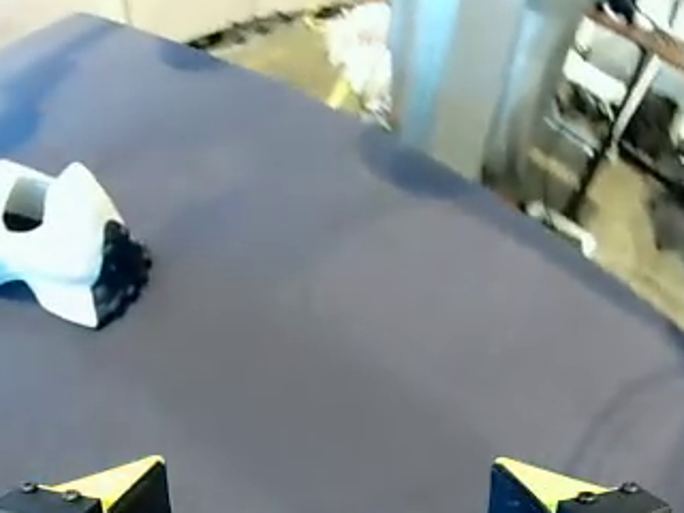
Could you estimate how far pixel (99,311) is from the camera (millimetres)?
approximately 319 millimeters
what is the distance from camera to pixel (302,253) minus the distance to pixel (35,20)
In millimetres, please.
approximately -1275 millimeters
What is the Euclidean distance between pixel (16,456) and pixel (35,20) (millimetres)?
approximately 2359 millimeters
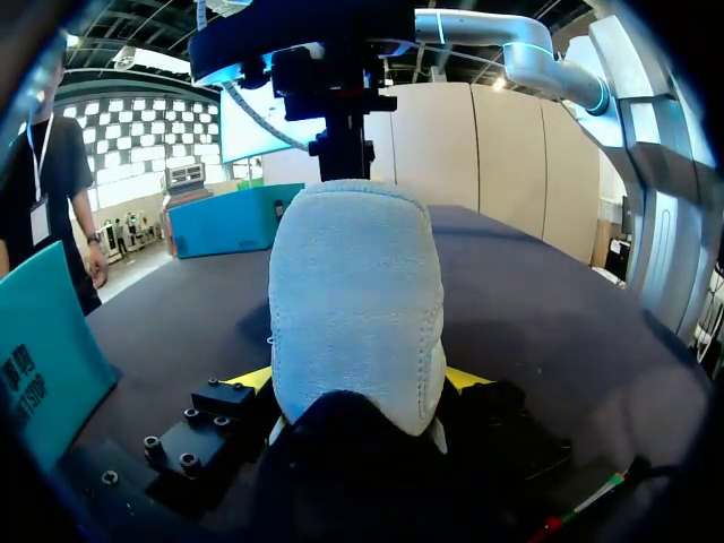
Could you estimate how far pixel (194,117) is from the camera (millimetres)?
approximately 4398 millimeters
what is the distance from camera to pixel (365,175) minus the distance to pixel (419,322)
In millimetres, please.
approximately 90 millimeters
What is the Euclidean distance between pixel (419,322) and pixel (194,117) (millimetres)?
approximately 7872 millimeters
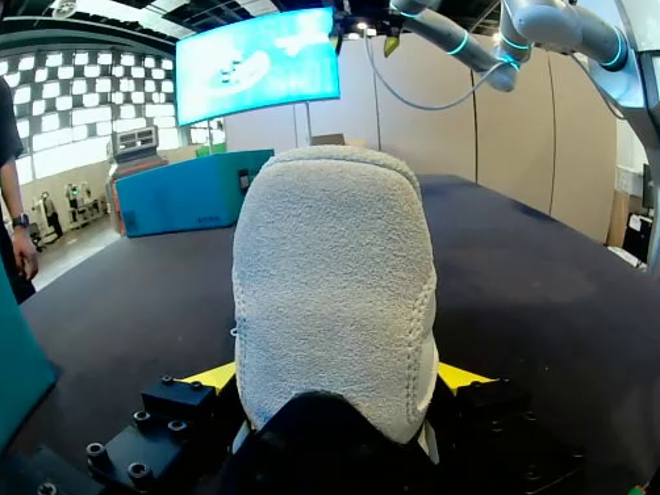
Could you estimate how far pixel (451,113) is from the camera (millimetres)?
approximately 1909 millimeters
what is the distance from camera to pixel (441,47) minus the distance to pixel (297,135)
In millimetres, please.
approximately -1877 millimeters
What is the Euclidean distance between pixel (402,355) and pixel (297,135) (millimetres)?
approximately 2631 millimeters
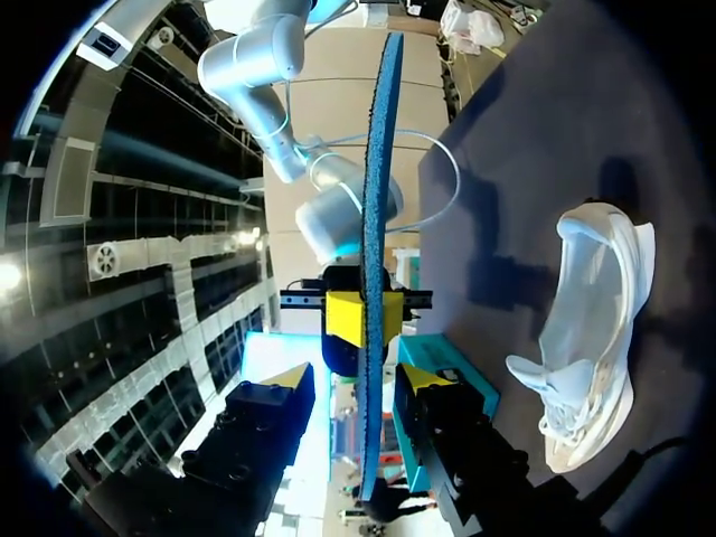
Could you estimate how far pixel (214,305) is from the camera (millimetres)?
approximately 5721 millimeters
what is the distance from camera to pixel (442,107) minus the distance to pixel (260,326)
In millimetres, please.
approximately -5989 millimeters
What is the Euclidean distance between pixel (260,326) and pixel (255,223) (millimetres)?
approximately 3643 millimeters
